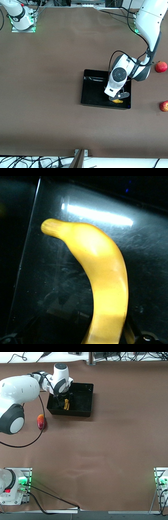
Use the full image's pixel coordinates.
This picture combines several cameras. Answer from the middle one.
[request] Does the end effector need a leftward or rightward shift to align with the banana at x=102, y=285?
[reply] Right.
